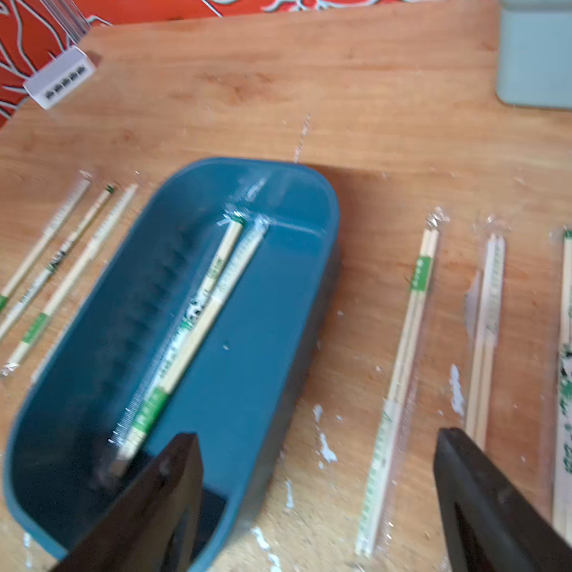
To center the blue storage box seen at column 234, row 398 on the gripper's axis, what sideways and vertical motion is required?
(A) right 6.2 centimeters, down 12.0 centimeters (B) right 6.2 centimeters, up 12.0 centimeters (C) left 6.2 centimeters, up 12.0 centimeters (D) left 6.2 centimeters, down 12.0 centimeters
D
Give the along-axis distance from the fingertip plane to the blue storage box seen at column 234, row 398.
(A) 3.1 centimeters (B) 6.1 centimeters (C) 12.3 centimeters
C
